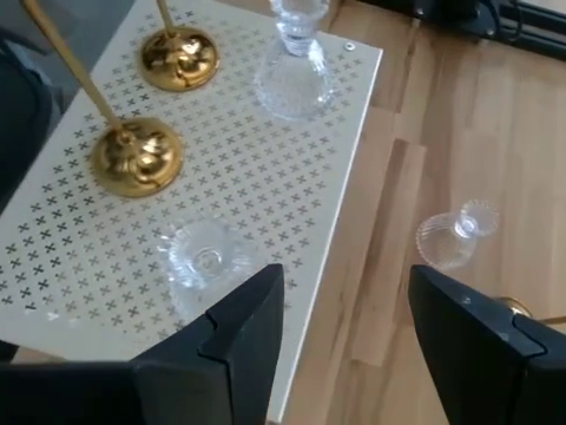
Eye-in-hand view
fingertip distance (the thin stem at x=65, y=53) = 7 inches
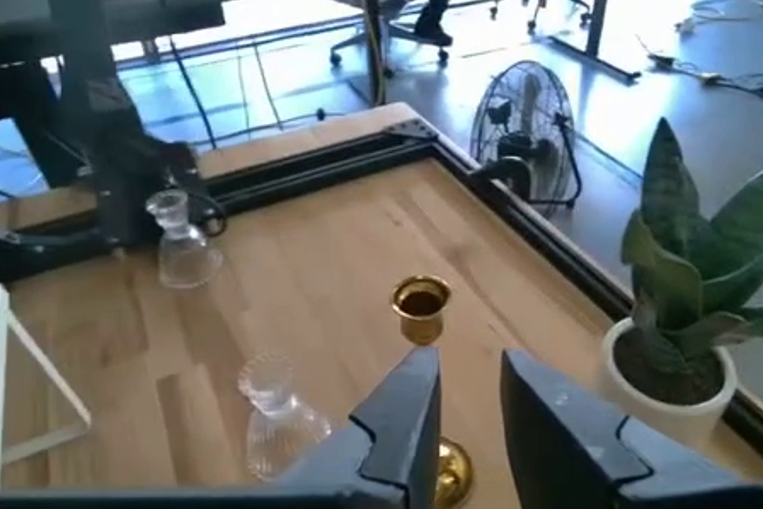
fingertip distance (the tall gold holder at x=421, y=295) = 8 inches
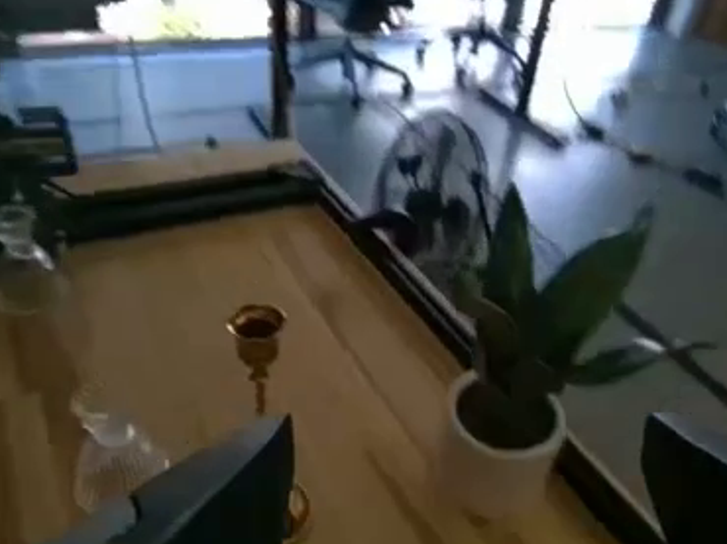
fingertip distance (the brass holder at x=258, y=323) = 11 inches
